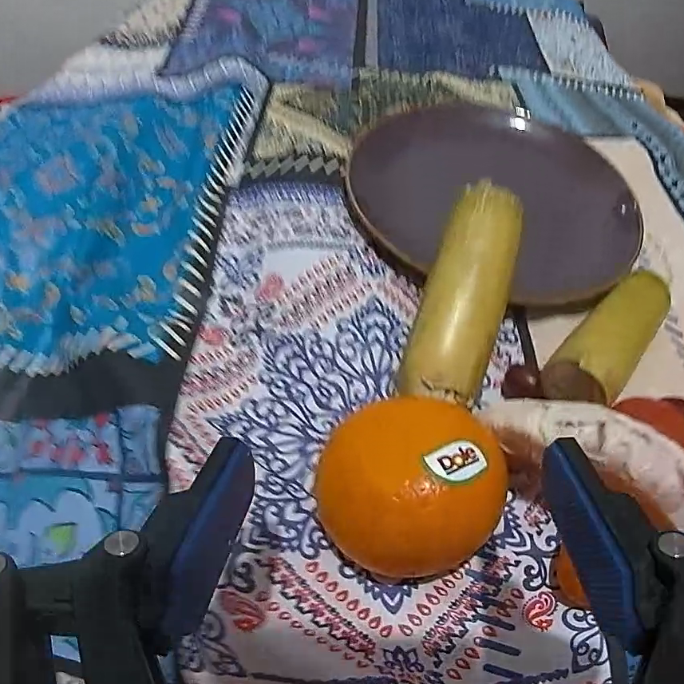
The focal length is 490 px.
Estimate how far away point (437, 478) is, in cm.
14.1
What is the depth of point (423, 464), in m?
0.143
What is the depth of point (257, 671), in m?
0.122
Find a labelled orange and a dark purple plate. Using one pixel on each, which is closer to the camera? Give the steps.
Labelled orange: pixel (413, 478), depth ≈ 14.1 cm
Dark purple plate: pixel (413, 164), depth ≈ 31.5 cm
Depths: 14.1 < 31.5
Closer to the camera: labelled orange
